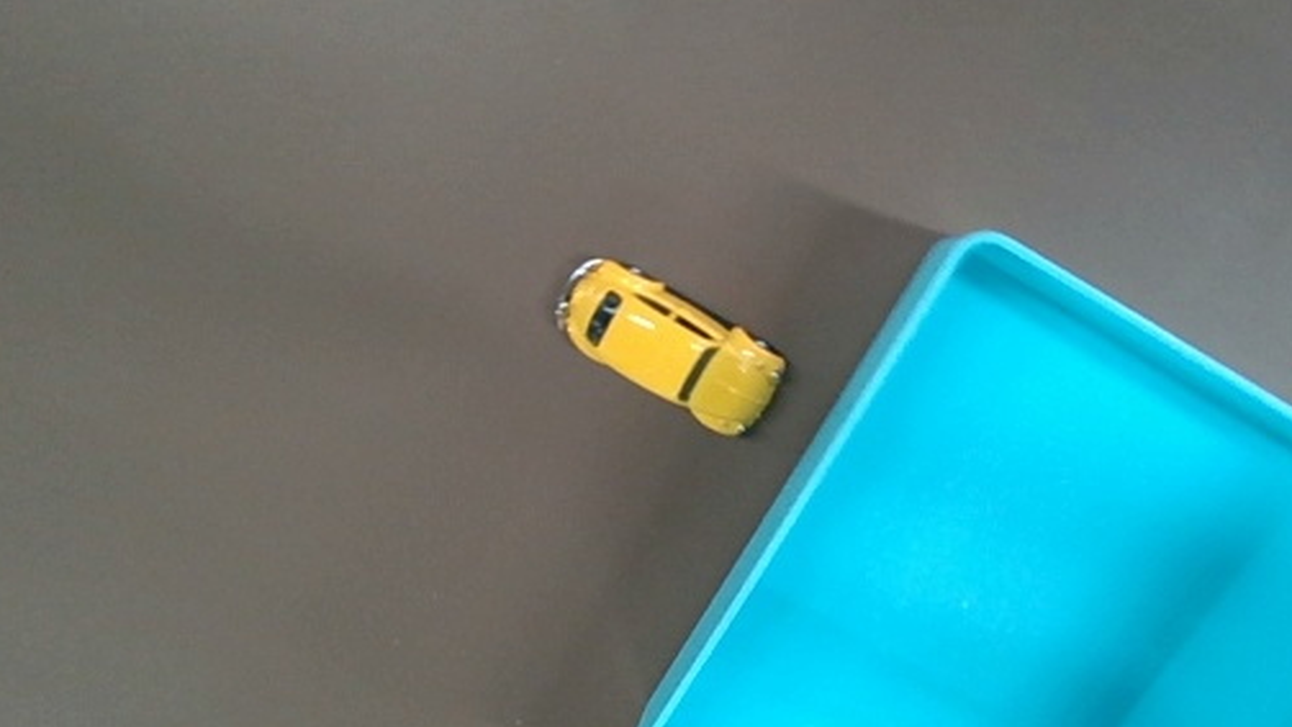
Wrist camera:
1. Estimate the yellow beetle car's real width, not how big it looks in the image. Measure in m. Roughly is fine. Tell me briefly.
The yellow beetle car measures 0.04 m across.
2. What's the real length of the yellow beetle car, longest dimension? Measure in m. Roughly is fine. Tell me briefly.
End to end, the yellow beetle car spans about 0.11 m.
3. How far apart are the turquoise bin at (1059, 545) and the yellow beetle car at (620, 314) in real space, point to point? Measure in m. Roughly is fine. Tell me briefly.
Straight-line distance, the turquoise bin at (1059, 545) to the yellow beetle car at (620, 314): 0.25 m.
4. At what distance from the camera does the turquoise bin appear? Measure in m. Roughly is fine. Tell me briefly.
The camera is separated from the turquoise bin by 0.50 m.
